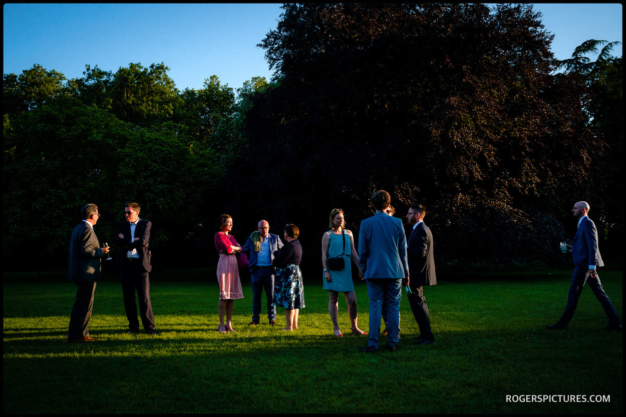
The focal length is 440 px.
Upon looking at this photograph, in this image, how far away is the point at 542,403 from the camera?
455 cm

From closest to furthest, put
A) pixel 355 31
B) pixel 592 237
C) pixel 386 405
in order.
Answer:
1. pixel 386 405
2. pixel 592 237
3. pixel 355 31

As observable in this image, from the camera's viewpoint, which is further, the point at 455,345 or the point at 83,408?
the point at 455,345

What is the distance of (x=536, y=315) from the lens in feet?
33.3

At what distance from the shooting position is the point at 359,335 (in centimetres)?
808

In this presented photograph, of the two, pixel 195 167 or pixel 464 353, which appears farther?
pixel 195 167

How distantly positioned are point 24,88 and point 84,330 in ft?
128

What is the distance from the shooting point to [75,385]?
5281mm

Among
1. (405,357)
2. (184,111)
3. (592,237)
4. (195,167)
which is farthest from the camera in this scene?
(184,111)

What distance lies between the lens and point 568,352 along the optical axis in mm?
6488

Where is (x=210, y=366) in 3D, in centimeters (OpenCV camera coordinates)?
(-142, 219, 609)

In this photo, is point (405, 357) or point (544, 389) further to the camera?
point (405, 357)

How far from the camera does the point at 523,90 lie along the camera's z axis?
73.9 ft

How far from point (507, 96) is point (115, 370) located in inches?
870

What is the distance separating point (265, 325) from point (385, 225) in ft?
13.2

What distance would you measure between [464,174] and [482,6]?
875 cm

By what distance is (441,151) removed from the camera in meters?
19.5

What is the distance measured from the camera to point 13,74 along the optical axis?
3822 cm

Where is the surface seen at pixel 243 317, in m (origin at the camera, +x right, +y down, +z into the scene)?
(-1.69, 2.65, 10.67)

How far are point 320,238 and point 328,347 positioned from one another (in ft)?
51.9

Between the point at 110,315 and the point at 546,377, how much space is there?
9.81 m

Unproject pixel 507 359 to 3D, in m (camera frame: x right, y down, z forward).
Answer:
(2.73, 2.12, 6.19)

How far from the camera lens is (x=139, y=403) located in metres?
4.70
